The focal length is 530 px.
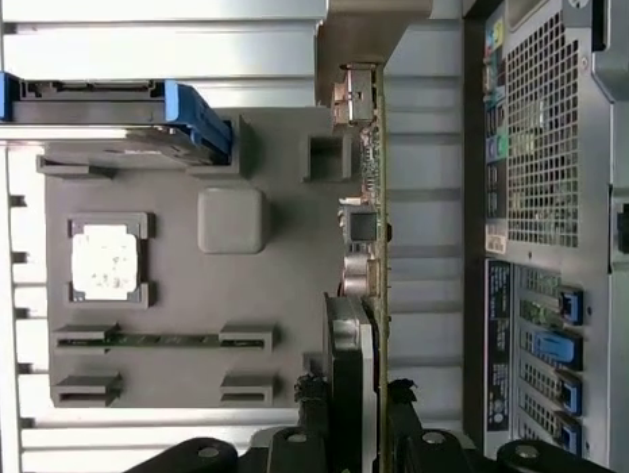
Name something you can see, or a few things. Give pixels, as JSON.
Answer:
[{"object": "gpu", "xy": [361, 249]}]

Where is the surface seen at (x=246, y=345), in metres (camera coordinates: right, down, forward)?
(-0.045, 0.071, 0.349)

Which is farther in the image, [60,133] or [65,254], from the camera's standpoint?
[65,254]

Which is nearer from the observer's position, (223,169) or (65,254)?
(223,169)

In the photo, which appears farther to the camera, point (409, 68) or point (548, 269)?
point (409, 68)

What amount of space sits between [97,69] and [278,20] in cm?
13.1

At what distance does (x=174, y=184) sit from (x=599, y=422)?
288 millimetres

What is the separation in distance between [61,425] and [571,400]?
0.343 meters

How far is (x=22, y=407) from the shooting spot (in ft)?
1.266

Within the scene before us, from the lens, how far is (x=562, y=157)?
0.248 meters

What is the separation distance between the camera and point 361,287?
0.159 meters

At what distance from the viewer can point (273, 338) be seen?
35.6cm

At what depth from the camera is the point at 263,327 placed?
36.5 centimetres

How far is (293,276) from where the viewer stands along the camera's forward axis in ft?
1.228

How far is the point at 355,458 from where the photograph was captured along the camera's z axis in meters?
0.137

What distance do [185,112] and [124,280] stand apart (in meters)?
0.179

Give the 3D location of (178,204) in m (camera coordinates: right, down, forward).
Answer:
(-0.094, -0.022, 0.371)

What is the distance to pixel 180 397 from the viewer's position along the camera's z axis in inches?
14.83
